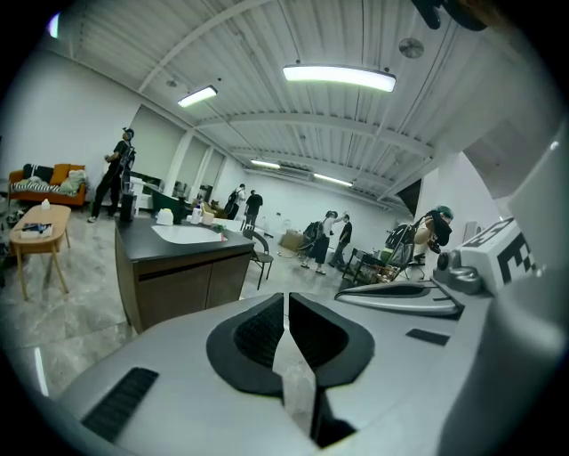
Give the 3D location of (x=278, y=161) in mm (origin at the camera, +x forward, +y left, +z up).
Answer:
(4386, 212, 2288)

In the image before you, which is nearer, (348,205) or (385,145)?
(385,145)

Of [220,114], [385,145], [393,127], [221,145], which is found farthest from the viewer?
[221,145]

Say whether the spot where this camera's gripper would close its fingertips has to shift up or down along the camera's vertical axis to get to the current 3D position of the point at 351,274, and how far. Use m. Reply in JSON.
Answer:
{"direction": "down", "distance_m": 1.128}

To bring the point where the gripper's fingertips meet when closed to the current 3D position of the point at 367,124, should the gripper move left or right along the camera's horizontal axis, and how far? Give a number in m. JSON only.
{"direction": "right", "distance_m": 1.326}

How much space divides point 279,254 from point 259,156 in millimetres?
3259

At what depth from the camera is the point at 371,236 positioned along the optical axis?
416.8cm

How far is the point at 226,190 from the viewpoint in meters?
4.79

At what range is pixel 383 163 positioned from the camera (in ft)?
8.03

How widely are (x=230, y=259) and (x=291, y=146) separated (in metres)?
3.58

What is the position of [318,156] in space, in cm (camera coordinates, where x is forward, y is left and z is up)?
(338.4, -93.2, 195.9)

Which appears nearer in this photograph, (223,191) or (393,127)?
(393,127)

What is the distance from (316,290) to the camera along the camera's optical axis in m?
2.13

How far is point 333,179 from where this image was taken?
3711mm

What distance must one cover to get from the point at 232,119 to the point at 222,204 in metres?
3.11

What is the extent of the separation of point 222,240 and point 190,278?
0.31m

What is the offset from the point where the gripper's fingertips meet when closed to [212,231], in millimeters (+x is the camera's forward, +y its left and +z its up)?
(807, 543, 26)

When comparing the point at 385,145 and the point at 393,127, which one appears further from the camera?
the point at 385,145

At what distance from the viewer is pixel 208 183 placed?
444.1 centimetres

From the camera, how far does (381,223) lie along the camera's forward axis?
4.06 meters

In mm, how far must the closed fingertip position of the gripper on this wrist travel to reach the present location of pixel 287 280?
2268

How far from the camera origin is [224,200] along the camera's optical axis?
4844 mm

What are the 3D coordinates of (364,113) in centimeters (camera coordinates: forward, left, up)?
(148.6, -119.6, 172.1)

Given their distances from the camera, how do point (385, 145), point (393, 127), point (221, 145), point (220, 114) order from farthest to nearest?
point (221, 145), point (220, 114), point (385, 145), point (393, 127)

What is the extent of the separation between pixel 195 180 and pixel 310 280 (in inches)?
184.61

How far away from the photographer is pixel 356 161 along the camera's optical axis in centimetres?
289.2

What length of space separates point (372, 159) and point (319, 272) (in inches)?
115.18
